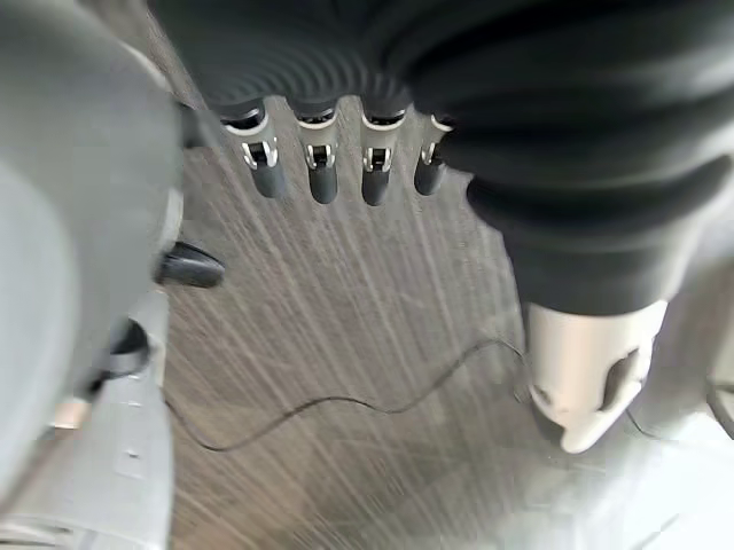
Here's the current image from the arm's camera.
Point 512,190 is how far from the camera? Roughly 0.063 m.
Point 423,319 is how far from the camera? Roughly 0.934 m.
Point 284,305 is how far from the camera? Roughly 0.753 m.
Point 387,468 is how far from the camera? Roughly 1.144 m.
